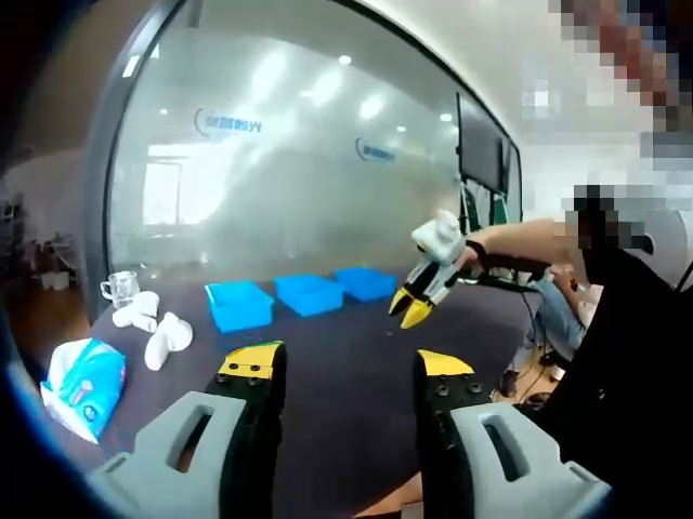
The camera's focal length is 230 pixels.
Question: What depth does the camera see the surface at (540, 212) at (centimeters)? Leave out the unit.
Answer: 229.2

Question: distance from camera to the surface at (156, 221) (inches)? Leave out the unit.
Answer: 19.3

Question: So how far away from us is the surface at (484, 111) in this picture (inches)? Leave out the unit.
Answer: 67.8

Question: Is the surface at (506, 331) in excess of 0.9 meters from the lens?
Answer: no

